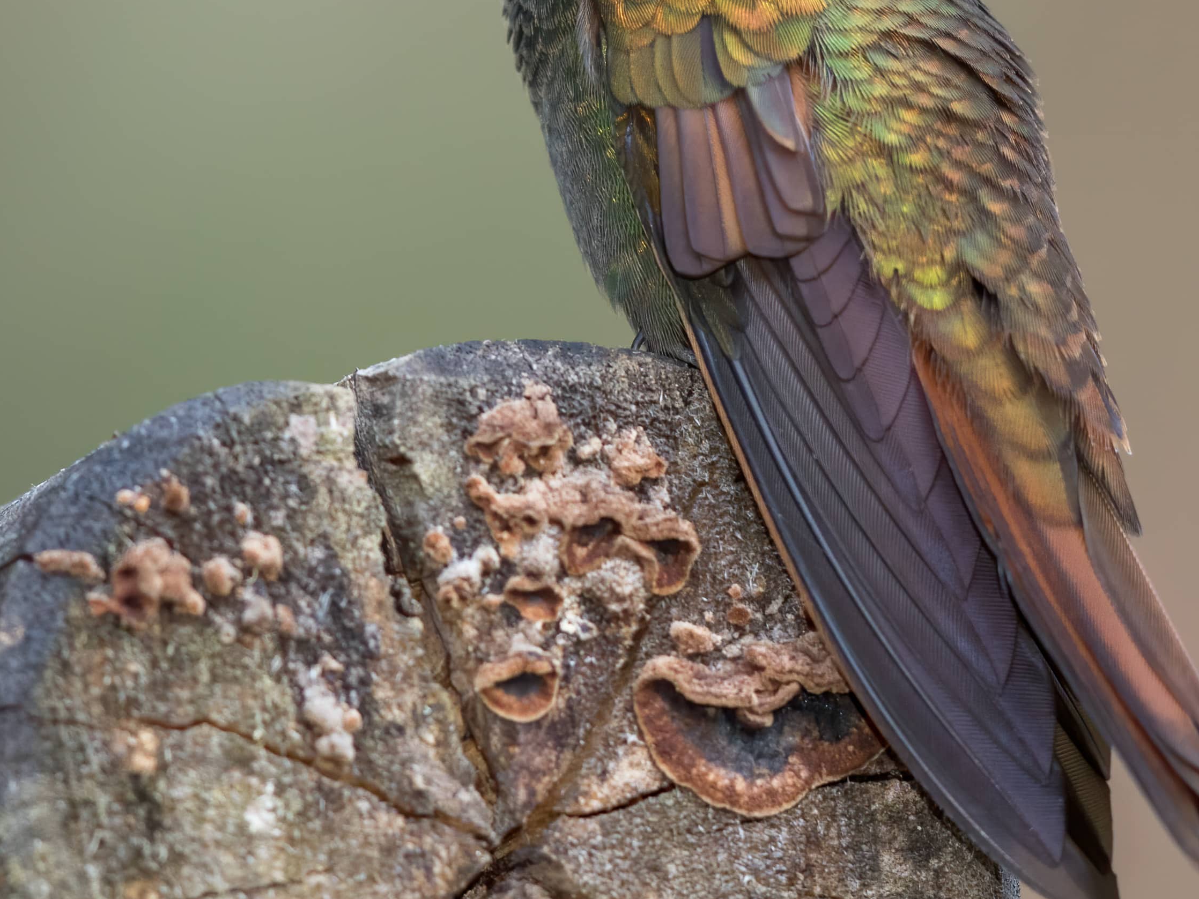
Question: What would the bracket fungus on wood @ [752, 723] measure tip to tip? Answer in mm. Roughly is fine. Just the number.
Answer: 13

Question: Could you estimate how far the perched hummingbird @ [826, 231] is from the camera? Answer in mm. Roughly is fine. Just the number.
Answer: 148

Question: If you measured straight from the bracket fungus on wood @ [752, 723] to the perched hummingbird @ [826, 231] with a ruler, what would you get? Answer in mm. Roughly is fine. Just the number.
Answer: 35

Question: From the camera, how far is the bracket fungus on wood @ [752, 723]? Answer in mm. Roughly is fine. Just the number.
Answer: 124

